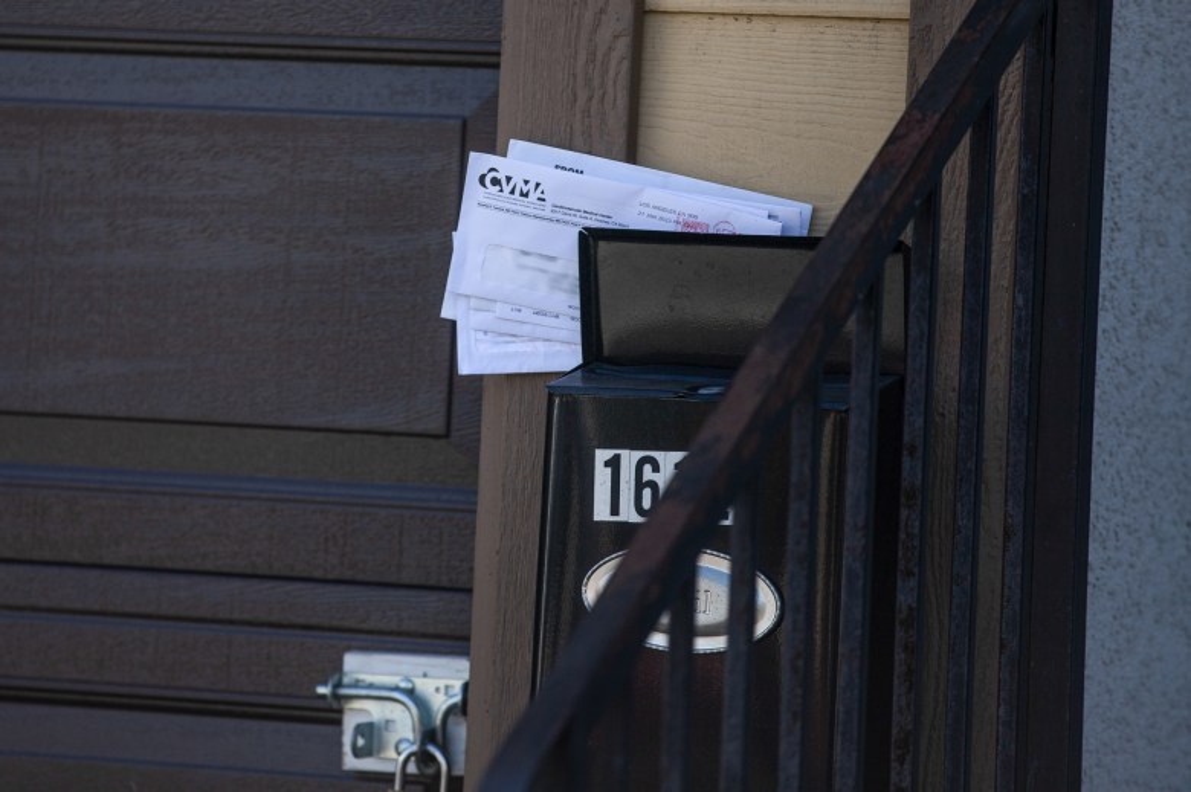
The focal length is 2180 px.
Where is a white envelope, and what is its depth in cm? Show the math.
Position in the image: (550, 222)
Edges: (455, 246), (776, 222)
Apparent size = sqrt((776 - 455)^2 + (246 - 222)^2) = 322 px
Real size ≈ 24.5 cm
Distance from the camera = focal length * real size / apparent size = 2180 * 24.5 / 322 = 165.9 cm
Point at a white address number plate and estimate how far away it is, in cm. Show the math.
Position in the image: (632, 482)
Edges: (594, 489), (730, 510)
Apparent size = sqrt((730 - 594)^2 + (510 - 489)^2) = 138 px
Real size ≈ 8.8 cm
Distance from the camera = focal length * real size / apparent size = 2180 * 8.8 / 138 = 139.0 cm
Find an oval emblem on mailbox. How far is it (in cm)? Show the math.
Position in the image: (703, 602)
Edges: (584, 585), (781, 614)
Apparent size = sqrt((781 - 584)^2 + (614 - 585)^2) = 199 px
Real size ≈ 12.8 cm
Distance from the camera = focal length * real size / apparent size = 2180 * 12.8 / 199 = 140.2 cm
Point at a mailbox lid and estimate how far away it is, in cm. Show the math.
Position in the image: (704, 296)
Edges: (579, 290), (903, 305)
Apparent size = sqrt((903 - 579)^2 + (305 - 290)^2) = 324 px
Real size ≈ 22.7 cm
Distance from the camera = focal length * real size / apparent size = 2180 * 22.7 / 324 = 152.7 cm
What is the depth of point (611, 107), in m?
1.656
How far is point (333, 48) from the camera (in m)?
1.811
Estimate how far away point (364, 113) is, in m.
1.811
